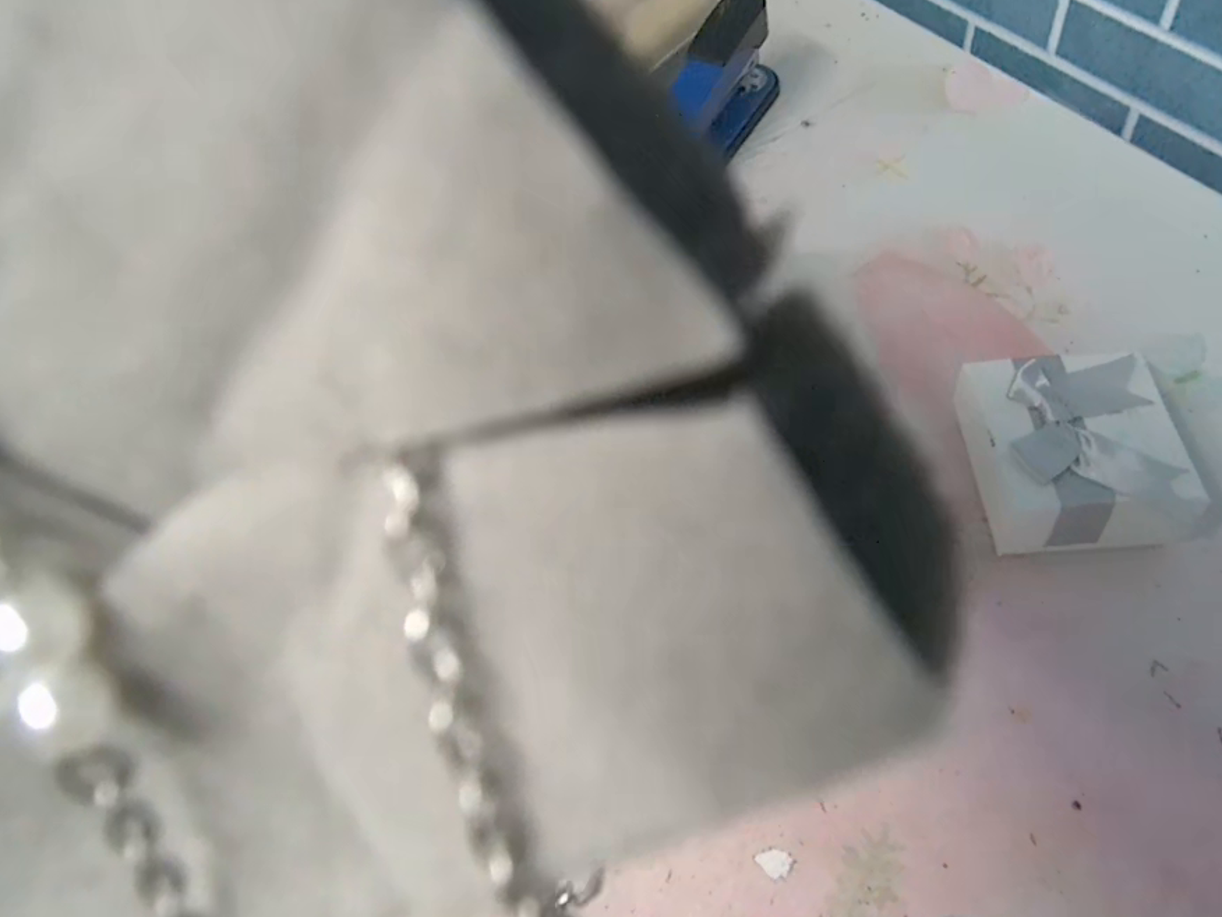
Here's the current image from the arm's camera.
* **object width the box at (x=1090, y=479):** 8.1 cm.
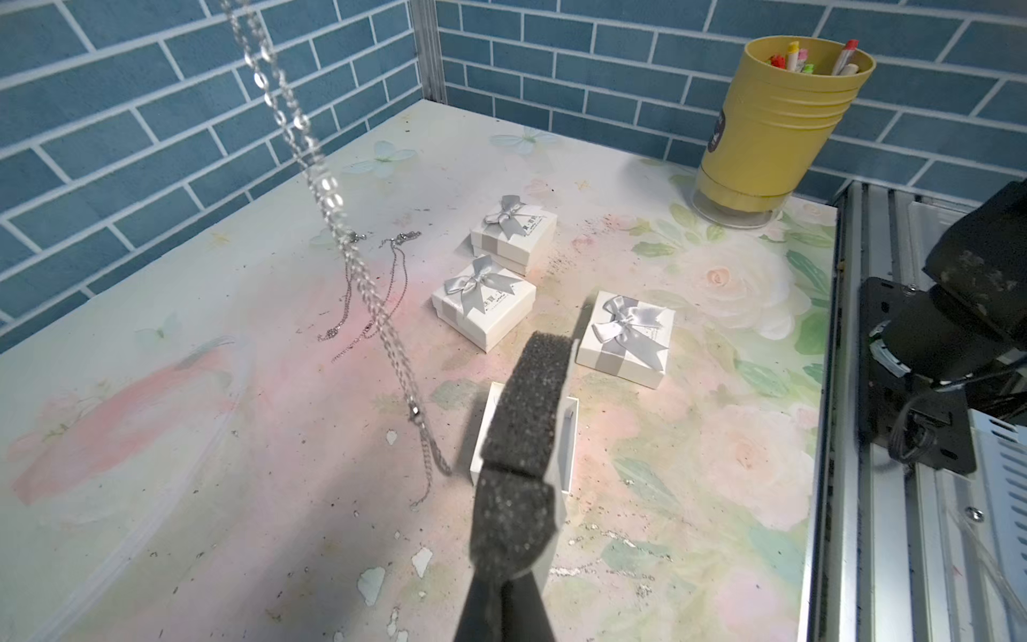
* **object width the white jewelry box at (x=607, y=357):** 7.3 cm.
